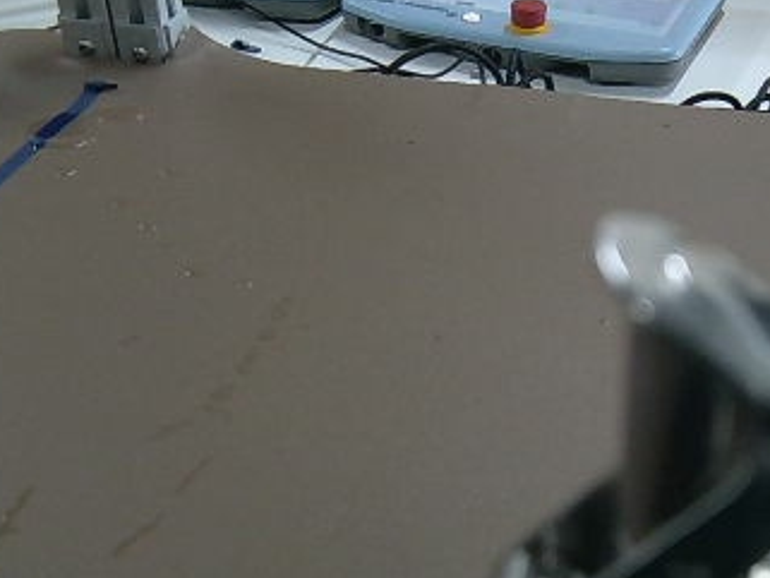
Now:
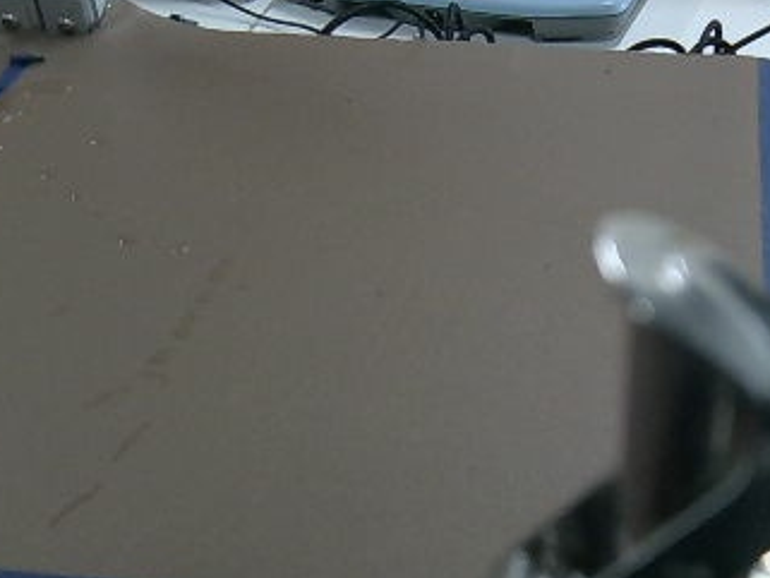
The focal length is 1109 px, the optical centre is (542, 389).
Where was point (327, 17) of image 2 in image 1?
[388, 51]
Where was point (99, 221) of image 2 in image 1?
[167, 252]
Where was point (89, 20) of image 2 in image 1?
[163, 50]
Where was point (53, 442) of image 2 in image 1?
[118, 472]
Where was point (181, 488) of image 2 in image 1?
[240, 525]
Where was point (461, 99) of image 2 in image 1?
[521, 146]
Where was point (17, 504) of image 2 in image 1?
[82, 532]
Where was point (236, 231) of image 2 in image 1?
[299, 269]
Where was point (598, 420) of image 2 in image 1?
hidden
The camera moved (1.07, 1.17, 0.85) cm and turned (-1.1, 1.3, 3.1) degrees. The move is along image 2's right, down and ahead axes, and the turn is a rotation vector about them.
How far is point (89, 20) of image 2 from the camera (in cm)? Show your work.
Match in image 1: (163, 50)
Lens distortion: small
Corrected for the turn = (163, 50) rotated by (1.1, -1.3, -3.1) degrees = (114, 46)
Shift in y = 46 − 20 = 26 px
Pixels from centre = 46 − 389 = -343 px
Depth = (focal length × move down − pixels from centre × move ahead) / shift = (1109 × 1.17 − (-343) × 0.85) / 26 = (1297.53 − (-291.55)) / 26 = 1589.08 / 26 = 61.1 cm
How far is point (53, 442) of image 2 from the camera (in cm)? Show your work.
Match in image 1: (118, 472)
Lens distortion: small
Corrected for the turn = (118, 472) rotated by (1.1, -1.3, -3.1) degrees = (94, 475)
Shift in x = 94 − 53 = 41 px
Pixels from centre = 94 − 542 = -448 px
Depth = (focal length × move right − pixels from centre × move ahead) / shift = (1109 × 1.07 − (-448) × 0.85) / 41 = (1186.63 − (-380.8)) / 41 = 1567.43 / 41 = 38.2 cm
